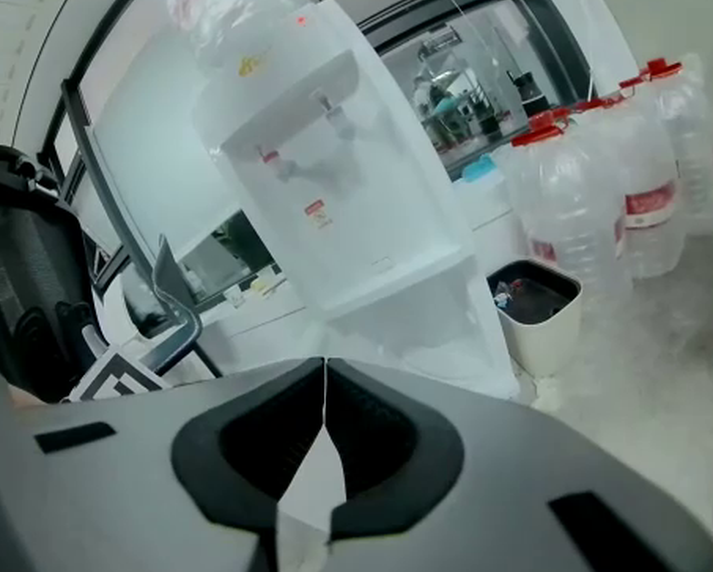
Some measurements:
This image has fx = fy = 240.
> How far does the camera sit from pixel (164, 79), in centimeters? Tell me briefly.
73.6 centimeters or so.
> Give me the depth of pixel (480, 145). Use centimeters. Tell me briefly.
Looks like 92.7 centimeters.
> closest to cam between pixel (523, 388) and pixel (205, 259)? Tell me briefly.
Should be pixel (523, 388).
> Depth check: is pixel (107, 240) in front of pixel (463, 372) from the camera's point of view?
Nope.
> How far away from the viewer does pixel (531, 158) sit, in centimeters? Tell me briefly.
Estimated at 41.4 centimeters.
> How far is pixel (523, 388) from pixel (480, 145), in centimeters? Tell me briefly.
Looks like 99.1 centimeters.
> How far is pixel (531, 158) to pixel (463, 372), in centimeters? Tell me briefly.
roughly 49.7 centimeters
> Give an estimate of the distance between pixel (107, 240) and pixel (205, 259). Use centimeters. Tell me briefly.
106.9 centimeters or so.
